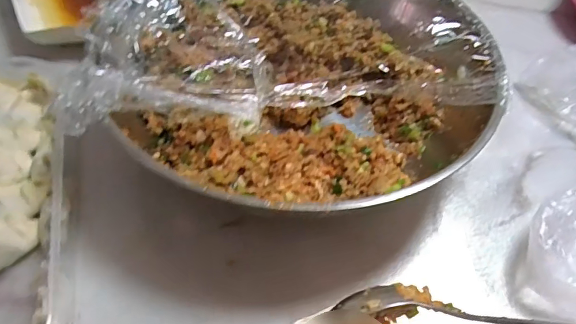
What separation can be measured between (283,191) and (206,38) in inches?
6.66

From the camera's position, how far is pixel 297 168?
0.384 m

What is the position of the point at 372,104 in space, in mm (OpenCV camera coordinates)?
(86, -58, 459)

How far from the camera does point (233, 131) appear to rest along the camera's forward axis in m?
0.398

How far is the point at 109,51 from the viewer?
372 millimetres

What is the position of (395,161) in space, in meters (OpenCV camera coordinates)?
(0.096, -0.001, 0.403)

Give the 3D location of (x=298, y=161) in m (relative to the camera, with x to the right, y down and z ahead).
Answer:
(0.010, -0.001, 0.385)

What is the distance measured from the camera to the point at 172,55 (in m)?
0.425

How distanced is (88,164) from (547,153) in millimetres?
426

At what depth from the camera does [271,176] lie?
0.393 meters

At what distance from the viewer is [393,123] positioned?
0.431 m

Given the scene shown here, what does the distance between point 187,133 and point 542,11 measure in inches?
19.43

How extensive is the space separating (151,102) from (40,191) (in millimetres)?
111

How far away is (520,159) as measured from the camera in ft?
1.383

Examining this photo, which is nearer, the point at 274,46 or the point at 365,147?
the point at 365,147

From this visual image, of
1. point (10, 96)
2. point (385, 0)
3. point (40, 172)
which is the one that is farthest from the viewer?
point (385, 0)

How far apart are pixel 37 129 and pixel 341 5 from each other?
0.317 meters

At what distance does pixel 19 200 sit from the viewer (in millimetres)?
356

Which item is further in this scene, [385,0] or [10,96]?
[385,0]

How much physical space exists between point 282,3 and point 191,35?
110 mm

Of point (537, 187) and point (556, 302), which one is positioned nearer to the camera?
point (556, 302)

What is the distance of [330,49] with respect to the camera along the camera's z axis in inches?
17.99

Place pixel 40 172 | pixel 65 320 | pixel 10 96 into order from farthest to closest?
pixel 10 96
pixel 40 172
pixel 65 320
